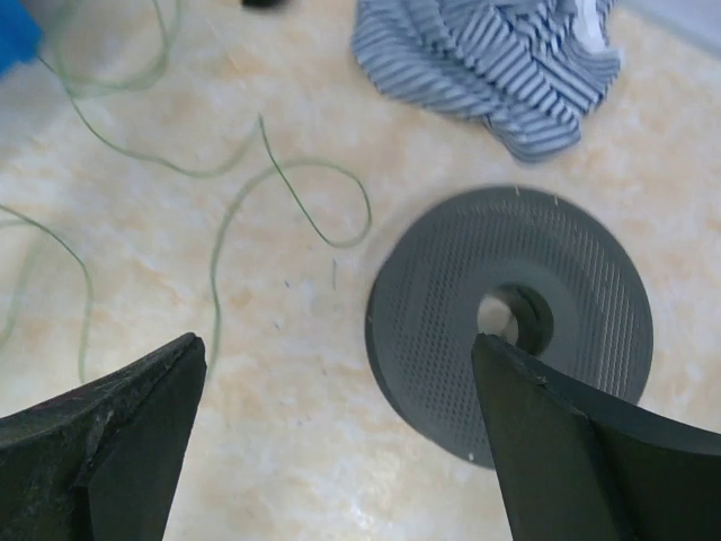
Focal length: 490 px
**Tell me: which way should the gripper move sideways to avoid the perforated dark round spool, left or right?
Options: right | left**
left

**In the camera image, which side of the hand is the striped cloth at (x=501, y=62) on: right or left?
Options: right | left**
right

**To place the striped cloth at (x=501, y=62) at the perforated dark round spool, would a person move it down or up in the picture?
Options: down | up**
down

